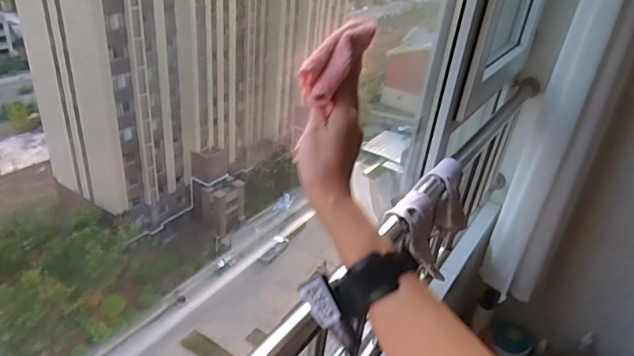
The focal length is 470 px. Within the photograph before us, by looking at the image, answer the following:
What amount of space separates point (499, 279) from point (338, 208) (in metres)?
1.18

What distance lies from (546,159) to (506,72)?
29.2 centimetres

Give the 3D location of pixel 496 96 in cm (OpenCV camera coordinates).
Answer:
(55.1, -25.0, 143.4)

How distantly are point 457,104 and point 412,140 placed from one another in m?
0.11

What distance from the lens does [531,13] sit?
1.26 m

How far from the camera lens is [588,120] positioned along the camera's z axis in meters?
1.17

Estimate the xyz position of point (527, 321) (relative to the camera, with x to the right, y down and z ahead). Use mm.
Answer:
(849, 579, 1865)

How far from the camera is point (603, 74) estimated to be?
43.33 inches

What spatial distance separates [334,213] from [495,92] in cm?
118.2

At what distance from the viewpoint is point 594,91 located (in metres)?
1.13

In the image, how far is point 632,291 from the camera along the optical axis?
4.978 ft

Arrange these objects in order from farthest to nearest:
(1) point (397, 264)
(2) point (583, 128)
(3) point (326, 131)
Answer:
(2) point (583, 128) > (3) point (326, 131) > (1) point (397, 264)

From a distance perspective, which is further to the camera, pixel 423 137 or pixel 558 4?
pixel 558 4

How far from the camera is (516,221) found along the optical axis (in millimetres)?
1350

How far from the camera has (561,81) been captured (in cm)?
116.4

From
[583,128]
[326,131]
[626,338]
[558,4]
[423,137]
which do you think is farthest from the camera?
[626,338]

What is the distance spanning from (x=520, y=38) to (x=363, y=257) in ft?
3.70

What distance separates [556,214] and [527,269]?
0.19 m

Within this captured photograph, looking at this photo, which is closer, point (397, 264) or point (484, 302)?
point (397, 264)

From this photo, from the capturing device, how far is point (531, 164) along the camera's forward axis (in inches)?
50.35

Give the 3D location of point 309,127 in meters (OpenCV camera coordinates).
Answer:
(-0.007, -0.047, 0.442)

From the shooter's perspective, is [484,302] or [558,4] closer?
[558,4]

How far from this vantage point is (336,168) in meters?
0.42
